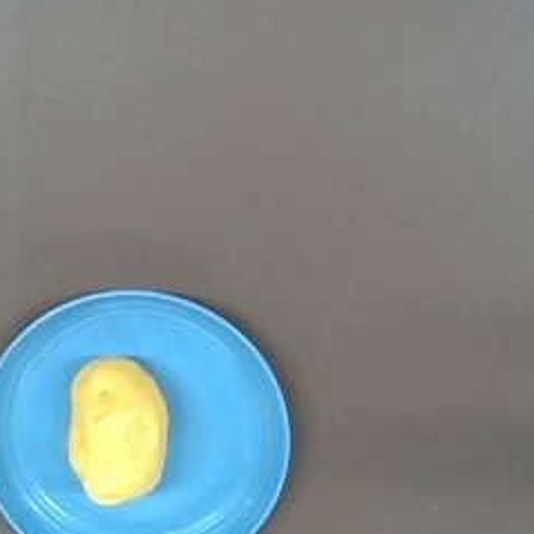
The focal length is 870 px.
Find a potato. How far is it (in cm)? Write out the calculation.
Pixel: (117, 427)
Opposite edges: (118, 358), (118, 503)
Apparent span = 503 - 358 = 145 px
True span: about 8.8 cm
Depth = focal length * true span / apparent span = 870 * 8.8 / 145 = 52.8 cm
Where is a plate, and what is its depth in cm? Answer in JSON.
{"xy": [224, 501], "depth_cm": 56.6}
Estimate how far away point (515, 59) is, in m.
0.516
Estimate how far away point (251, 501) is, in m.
0.561
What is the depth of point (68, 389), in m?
0.554
